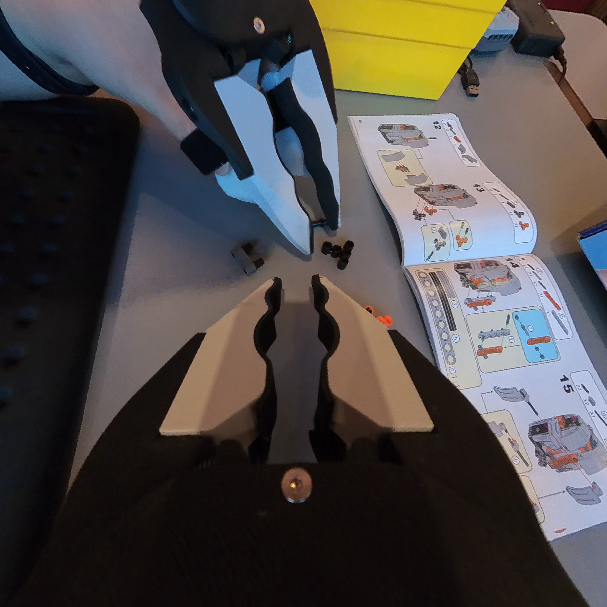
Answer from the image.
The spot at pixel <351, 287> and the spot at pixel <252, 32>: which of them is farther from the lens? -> The spot at pixel <351, 287>
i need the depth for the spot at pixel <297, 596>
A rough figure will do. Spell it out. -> Four centimetres
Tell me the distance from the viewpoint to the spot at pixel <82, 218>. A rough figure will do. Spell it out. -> Seventeen centimetres
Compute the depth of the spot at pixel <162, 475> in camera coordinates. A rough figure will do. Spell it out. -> Six centimetres
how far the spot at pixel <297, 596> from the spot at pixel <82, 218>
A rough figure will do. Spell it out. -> Twenty-two centimetres
